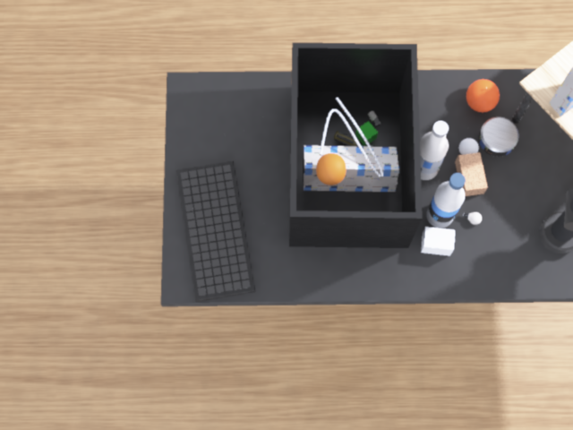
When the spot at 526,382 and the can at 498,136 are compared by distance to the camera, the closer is the can at 498,136.
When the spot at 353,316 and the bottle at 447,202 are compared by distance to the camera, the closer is the bottle at 447,202.
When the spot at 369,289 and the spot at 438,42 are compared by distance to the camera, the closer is the spot at 369,289.
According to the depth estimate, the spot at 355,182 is 2.1 m from the camera.
